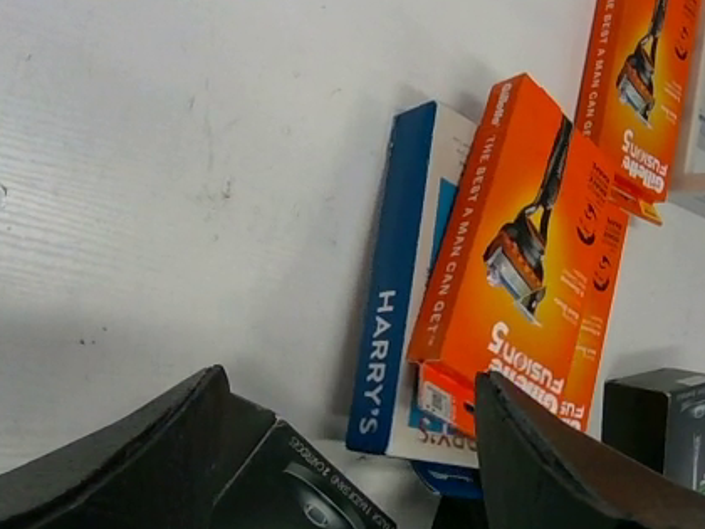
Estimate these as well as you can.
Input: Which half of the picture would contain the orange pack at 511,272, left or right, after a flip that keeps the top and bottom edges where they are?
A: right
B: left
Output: B: left
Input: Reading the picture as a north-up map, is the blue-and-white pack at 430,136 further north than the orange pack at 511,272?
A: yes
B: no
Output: A: yes
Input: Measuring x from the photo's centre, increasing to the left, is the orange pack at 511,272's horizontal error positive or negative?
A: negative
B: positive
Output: A: negative
